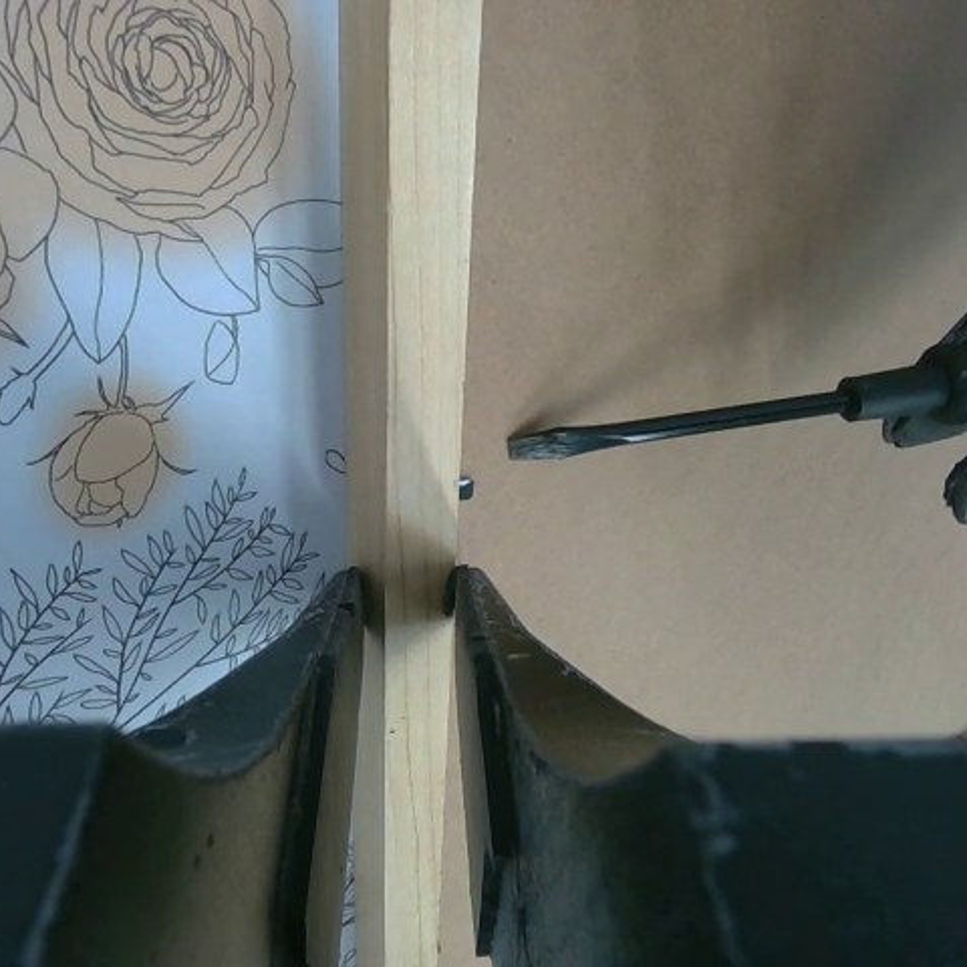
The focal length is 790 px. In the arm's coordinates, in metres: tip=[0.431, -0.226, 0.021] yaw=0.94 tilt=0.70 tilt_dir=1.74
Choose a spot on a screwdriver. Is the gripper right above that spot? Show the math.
Screwdriver: at (957, 383)
Where the gripper would land: (406, 590)
Gap right in the image ≈ 0.103 m
Gap up in the image ≈ 0.035 m
Image right, in the arm's axes = (cos(yaw), sin(yaw)) = (cos(0.94), sin(0.94)) = (0.590, 0.808)
Image up, in the arm's axes = (-sin(yaw), cos(yaw)) = (-0.808, 0.590)
Move = gap right × image right + gap up × image up = 0.103 × (0.590, 0.808) + 0.035 × (-0.808, 0.590) = (0.032, 0.104) m
New position = tip + move = (0.431, -0.226) + (0.032, 0.104) = (0.463, -0.122) m
Length of the move = √(0.032² + 0.104²) = 0.109 m
Lined up (within 0.02 m)? 0.109 ≥ 0.02, so no
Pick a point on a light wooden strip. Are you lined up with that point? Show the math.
Light wooden strip: at (407, 49)
Where the gripper would land: (406, 590)
Gap right in the image ≈ -0.002 m
Gap up in the image ≈ 0.089 m
Image right, in the arm's axes = (cos(yaw), sin(yaw)) = (cos(0.94), sin(0.94)) = (0.590, 0.808)
Image up, in the arm's axes = (-sin(yaw), cos(yaw)) = (-0.808, 0.590)
Move = gap right × image right + gap up × image up = -0.002 × (0.590, 0.808) + 0.089 × (-0.808, 0.590) = (-0.073, 0.051) m
New position = tip + move = (0.431, -0.226) + (-0.073, 0.051) = (0.358, -0.175) m
Length of the move = √((-0.073)² + 0.051²) = 0.089 m
Lined up (within 0.02 m)? 0.089 ≥ 0.02, so no
